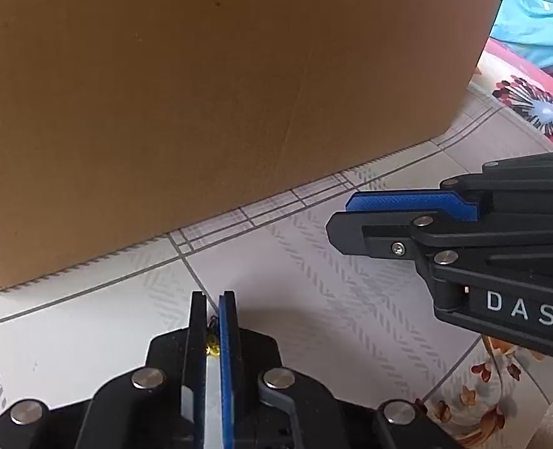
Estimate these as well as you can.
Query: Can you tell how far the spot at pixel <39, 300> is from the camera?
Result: 0.116 m
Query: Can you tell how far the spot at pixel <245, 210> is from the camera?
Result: 0.170 m
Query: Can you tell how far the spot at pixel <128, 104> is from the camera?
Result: 0.096 m
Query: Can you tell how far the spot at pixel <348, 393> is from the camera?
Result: 0.122 m
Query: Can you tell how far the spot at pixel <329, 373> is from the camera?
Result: 0.126 m
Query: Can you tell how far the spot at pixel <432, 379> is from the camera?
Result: 0.132 m
